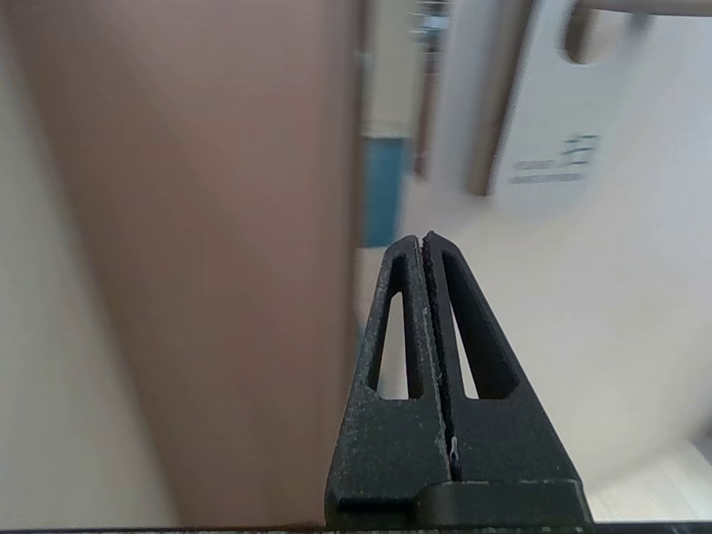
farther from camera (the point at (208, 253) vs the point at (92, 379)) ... the point at (208, 253)
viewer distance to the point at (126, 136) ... 51 centimetres
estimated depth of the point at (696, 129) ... 51 centimetres
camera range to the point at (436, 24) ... 36 centimetres
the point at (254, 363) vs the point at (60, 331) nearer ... the point at (60, 331)
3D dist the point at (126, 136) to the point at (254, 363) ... 37 centimetres
